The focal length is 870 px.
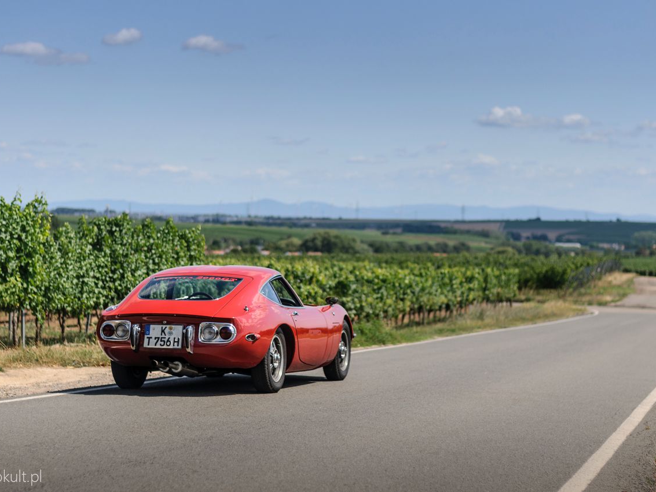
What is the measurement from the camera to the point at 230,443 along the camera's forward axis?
758cm

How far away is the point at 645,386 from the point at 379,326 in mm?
11746

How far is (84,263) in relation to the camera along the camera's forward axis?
72.6 feet

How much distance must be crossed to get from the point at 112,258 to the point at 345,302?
420 inches

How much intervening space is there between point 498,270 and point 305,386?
47.9 metres

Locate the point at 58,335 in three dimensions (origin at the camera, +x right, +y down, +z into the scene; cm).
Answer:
(-748, 248, 2423)

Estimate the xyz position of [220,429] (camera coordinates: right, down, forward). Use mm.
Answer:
(-1009, 1723, 8180)

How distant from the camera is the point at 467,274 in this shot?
4922cm

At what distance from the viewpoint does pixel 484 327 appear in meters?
33.4

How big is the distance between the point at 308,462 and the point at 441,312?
4344cm

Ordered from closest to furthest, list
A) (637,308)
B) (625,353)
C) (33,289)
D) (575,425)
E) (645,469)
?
1. (645,469)
2. (575,425)
3. (33,289)
4. (625,353)
5. (637,308)

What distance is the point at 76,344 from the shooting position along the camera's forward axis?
1719 cm

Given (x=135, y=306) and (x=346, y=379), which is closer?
(x=135, y=306)

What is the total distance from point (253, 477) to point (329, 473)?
61 centimetres

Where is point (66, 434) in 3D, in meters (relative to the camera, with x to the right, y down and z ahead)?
(-2.29, 1.66, 7.67)

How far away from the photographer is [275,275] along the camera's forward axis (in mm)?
11209

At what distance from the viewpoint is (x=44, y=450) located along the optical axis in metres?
7.03

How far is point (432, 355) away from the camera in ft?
59.7

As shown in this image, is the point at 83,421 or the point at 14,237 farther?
the point at 14,237

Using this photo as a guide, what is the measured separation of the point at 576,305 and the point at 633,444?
5569 centimetres

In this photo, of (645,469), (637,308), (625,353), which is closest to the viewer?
(645,469)

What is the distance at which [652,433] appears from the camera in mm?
9325

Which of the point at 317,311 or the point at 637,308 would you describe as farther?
the point at 637,308
